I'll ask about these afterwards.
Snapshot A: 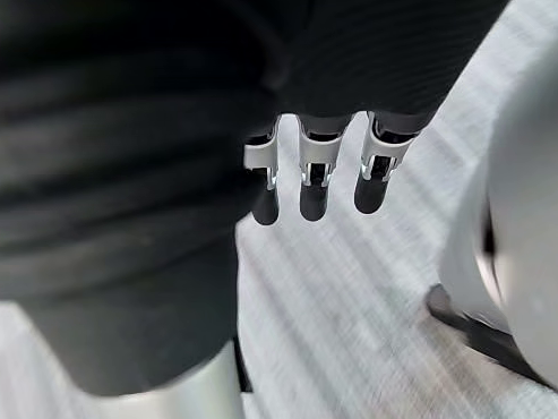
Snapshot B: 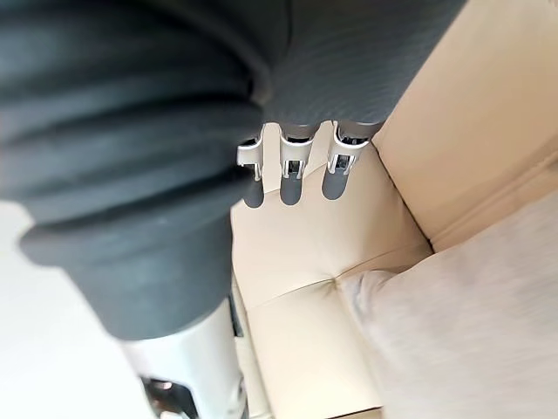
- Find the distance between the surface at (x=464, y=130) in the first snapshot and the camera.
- Roughly 563 mm from the viewpoint.
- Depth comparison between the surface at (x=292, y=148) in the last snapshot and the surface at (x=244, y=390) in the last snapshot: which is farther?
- The surface at (x=292, y=148) in the last snapshot sits farther back.
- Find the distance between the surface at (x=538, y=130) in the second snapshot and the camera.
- Maybe 224 mm.
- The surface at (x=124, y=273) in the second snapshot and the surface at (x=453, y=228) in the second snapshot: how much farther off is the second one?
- Close to 301 mm.
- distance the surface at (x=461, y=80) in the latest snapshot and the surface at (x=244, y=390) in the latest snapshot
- Close to 356 mm.
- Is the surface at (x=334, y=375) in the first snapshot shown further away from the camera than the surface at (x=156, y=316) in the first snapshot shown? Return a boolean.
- true
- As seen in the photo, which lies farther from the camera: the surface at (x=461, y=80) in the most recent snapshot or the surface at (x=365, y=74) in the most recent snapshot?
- The surface at (x=461, y=80) in the most recent snapshot is farther.
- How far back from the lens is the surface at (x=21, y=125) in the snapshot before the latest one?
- Close to 46 mm.
